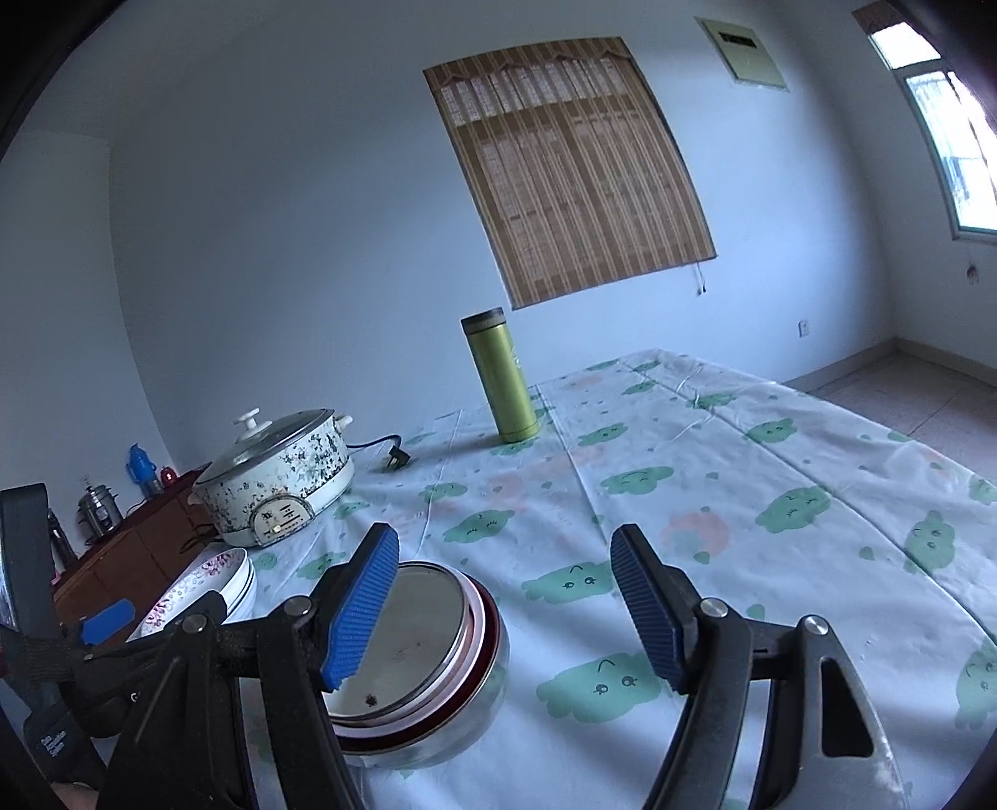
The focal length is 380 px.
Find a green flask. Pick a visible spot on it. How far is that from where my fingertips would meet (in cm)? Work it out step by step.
Where the fingertips would meet: at (505, 535), depth ≈ 12.9 cm
Green flask: at (486, 330), depth ≈ 50.0 cm
Forward = object depth − fingertip depth = 50.0 − 12.9 = 37.1 cm
Right of the fingertips ≈ -2.3 cm
Down from the fingertips ≈ -16.9 cm
Distance = √(forward² + right² + down²) = √(37.1² + (-2.3)² + (-16.9)²) = 40.8 cm
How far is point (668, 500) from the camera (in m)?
0.299
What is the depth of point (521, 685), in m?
0.182
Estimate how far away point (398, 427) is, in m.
1.959
